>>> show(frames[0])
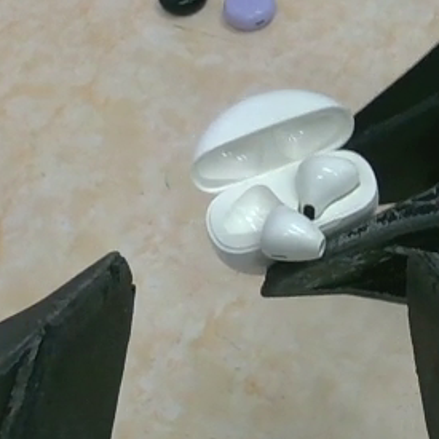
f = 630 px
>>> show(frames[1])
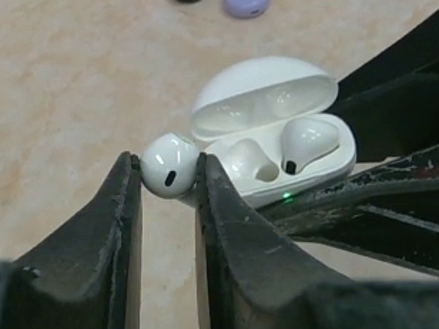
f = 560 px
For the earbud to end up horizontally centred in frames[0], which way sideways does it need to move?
Left.
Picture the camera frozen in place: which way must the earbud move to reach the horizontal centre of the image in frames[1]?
Left.
